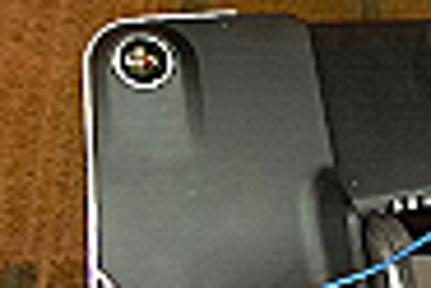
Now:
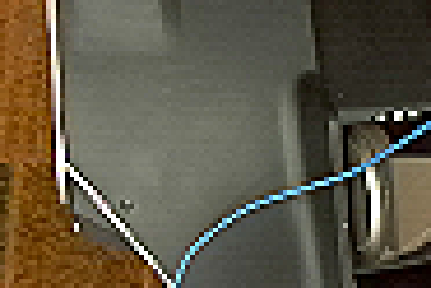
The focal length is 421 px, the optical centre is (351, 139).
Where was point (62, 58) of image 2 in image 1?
[99, 175]
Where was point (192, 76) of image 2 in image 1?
[216, 180]
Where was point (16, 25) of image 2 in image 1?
[48, 130]
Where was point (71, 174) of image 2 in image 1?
[104, 284]
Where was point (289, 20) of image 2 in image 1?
[304, 121]
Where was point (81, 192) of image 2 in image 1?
out of view
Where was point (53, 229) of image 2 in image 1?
out of view
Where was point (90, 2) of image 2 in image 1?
[123, 119]
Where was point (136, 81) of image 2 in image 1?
[165, 189]
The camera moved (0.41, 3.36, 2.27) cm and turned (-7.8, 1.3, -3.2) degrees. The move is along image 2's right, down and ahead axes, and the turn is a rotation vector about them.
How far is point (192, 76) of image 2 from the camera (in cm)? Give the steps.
Same point in image 1: (216, 180)
Lens distortion: small
Without the rotation = (216, 180) rotated by (7.8, -1.3, 3.2) degrees = (205, 115)
Shift in y = 115 - 76 = 39 px
Pixels from centre = 115 - 139 = -24 px
Depth = (focal length × move down - pixels from centre × move ahead) / shift = (421 × 3.36 - (-24) × 2.27) / 39 = (1414.56 - (-54.48)) / 39 = 1469.04 / 39 = 37.7 cm
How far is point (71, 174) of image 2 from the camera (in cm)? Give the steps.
Same point in image 1: (104, 284)
Lens distortion: small
Without the rotation = (104, 284) rotated by (7.8, -1.3, 3.2) degrees = (94, 210)
Shift in y = 210 - 174 = 36 px
Pixels from centre = 210 - 139 = 71 px
Depth = (focal length × move down - pixels from centre × move ahead) / shift = (421 × 3.36 - 71 × 2.27) / 36 = (1414.56 - 161.17) / 36 = 1253.39 / 36 = 34.8 cm
